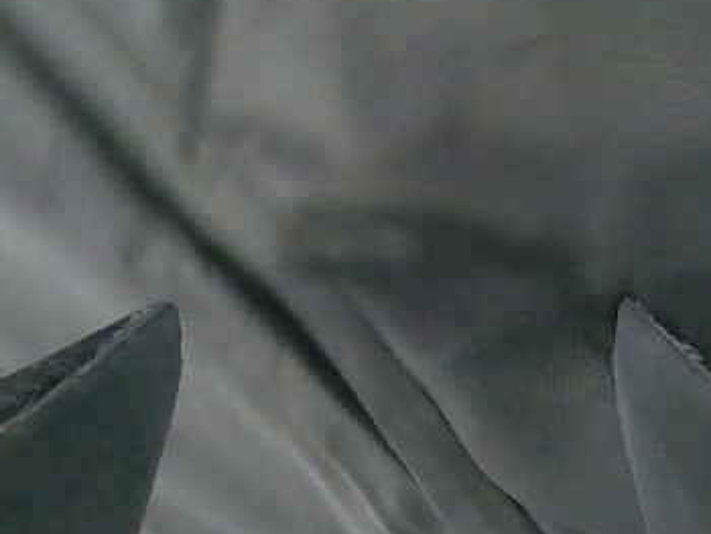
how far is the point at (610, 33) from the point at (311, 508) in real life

5.6 in.

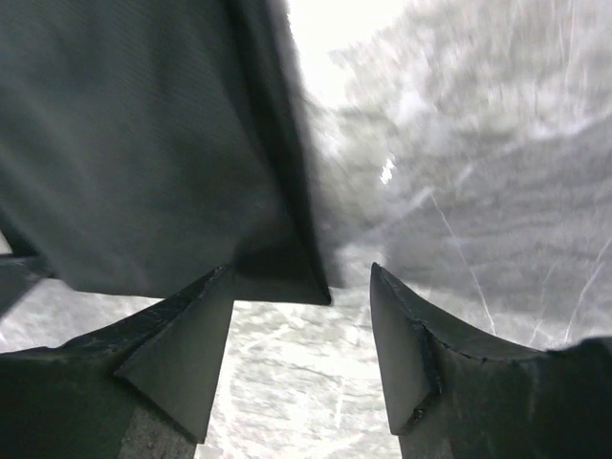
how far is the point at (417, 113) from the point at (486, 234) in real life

1.9 in.

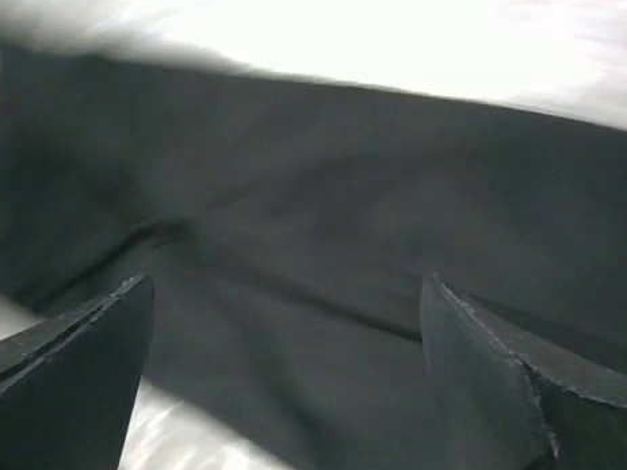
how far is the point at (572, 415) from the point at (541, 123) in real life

8.2 in.

